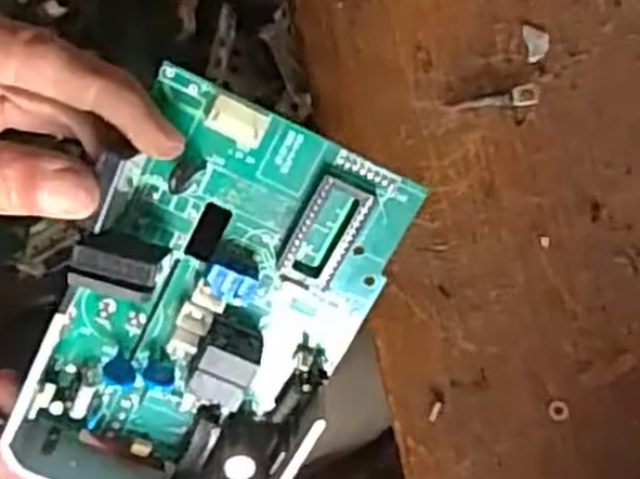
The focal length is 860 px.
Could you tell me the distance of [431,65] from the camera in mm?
338

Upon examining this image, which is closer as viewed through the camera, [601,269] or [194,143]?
[194,143]

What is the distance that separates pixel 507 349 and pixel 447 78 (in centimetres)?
10.8

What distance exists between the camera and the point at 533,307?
30.8 centimetres

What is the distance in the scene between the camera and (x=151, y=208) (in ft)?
0.871

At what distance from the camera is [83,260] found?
0.251 metres

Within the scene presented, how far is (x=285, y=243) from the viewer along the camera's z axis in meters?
0.269

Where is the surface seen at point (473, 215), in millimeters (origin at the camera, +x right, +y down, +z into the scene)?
(57, -8, 318)

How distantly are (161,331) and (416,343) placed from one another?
0.089 metres

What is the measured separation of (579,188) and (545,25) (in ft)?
0.223

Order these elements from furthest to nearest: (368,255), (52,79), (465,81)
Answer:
(465,81) > (368,255) > (52,79)

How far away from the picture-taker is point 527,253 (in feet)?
1.030

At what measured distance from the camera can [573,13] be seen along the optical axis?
0.343 m

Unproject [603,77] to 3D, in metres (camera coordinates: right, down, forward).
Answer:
(0.109, -0.062, 0.335)

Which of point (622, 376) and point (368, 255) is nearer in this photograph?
point (368, 255)

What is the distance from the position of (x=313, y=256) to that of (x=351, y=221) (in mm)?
17

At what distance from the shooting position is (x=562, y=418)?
0.294 meters

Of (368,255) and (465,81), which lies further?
(465,81)

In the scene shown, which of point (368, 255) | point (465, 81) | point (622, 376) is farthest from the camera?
point (465, 81)

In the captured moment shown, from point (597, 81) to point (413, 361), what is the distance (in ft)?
0.430

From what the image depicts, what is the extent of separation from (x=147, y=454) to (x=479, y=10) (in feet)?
0.692

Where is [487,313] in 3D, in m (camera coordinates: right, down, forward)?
(0.060, 0.027, 0.307)

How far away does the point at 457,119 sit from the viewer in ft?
1.084
